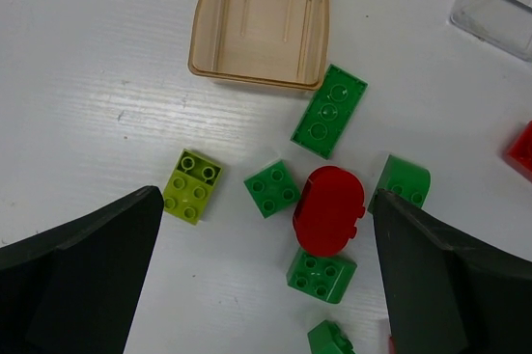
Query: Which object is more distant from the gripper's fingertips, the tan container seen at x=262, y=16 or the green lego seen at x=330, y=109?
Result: The tan container.
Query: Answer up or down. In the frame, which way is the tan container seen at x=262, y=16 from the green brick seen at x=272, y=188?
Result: Up.
